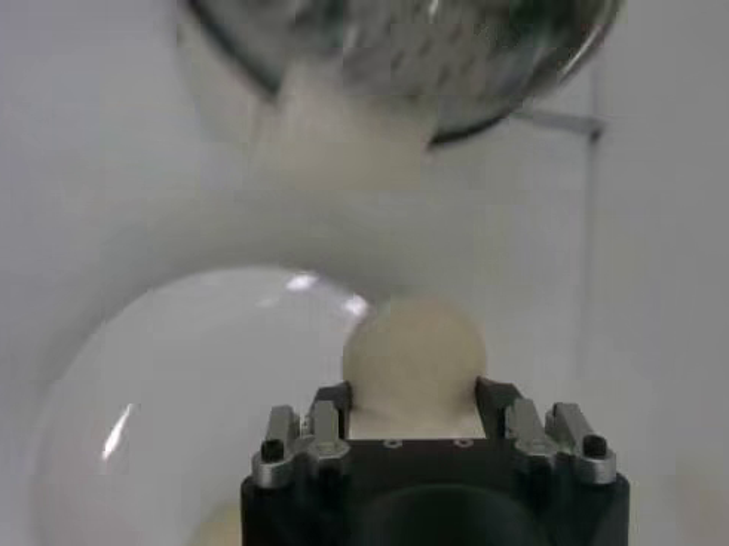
How far is the point at (616, 255) from me, looking through this camera?
(1) 76 inches (2) 147 inches (3) 39 inches (4) 20 inches

4

Looking at this photo, what's the depth of the point at (449, 509)?
(1) 5 inches (2) 3 inches (3) 8 inches (4) 2 inches

1

The point at (643, 429): less than 40 inches from camera?
(1) No (2) Yes

2

I want to know how far the point at (616, 255) is from the point at (602, 199).
(1) 1 inch (2) 3 inches

2

What's the distance to the point at (27, 134) from the camera position?
(1) 15 inches (2) 9 inches

1

Roughly how far is the point at (334, 276) from the point at (691, 337) in the actual scene?
(1) 13 inches (2) 6 inches

1

In three-dimensional space, how far apart are the point at (449, 509) and the point at (27, 134)?
(1) 10 inches (2) 16 inches (3) 6 inches (4) 3 inches

2

